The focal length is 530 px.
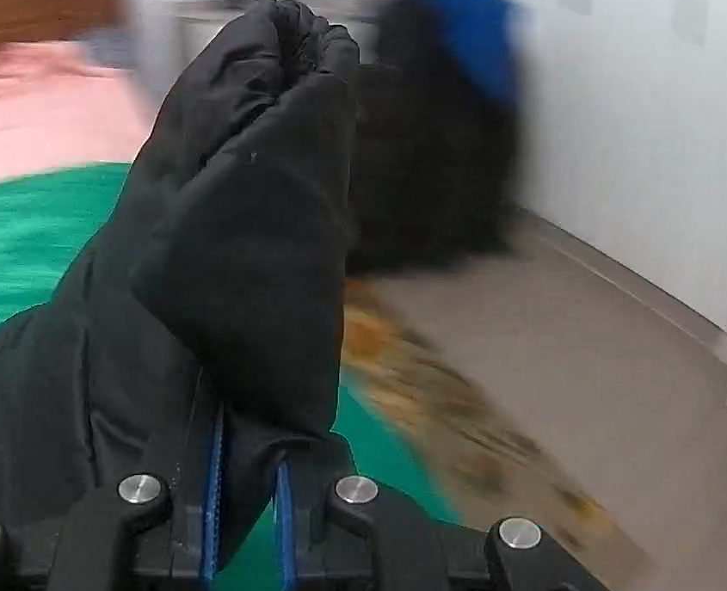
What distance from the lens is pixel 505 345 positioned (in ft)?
4.974

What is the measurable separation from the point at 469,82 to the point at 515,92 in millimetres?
263

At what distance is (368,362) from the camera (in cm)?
137.3

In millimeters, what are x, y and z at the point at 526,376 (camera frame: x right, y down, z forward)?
(455, 225, 1410)

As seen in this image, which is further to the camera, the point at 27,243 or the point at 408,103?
the point at 408,103

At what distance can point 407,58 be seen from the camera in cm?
139.3

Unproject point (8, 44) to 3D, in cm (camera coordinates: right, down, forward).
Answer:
(-112.9, -82.3, 129.6)

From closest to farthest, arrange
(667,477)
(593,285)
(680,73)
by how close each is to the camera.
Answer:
(667,477) < (680,73) < (593,285)

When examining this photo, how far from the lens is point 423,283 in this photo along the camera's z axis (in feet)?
5.723

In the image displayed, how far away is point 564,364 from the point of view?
1462mm

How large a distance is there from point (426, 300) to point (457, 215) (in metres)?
0.297

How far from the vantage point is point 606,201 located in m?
1.772

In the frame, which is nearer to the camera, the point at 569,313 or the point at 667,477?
the point at 667,477

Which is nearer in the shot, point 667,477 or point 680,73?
point 667,477

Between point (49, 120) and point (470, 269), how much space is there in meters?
1.431

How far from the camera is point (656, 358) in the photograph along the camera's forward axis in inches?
58.91

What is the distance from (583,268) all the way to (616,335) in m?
0.401

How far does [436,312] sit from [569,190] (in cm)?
77.1

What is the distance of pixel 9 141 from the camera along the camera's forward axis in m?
1.088

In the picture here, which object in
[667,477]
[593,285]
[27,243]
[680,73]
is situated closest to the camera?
[27,243]

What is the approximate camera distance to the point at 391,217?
1.625 meters

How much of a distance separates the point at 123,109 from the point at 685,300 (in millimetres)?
1880

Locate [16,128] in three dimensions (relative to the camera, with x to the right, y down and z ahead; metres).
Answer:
(-0.908, -0.441, 1.135)
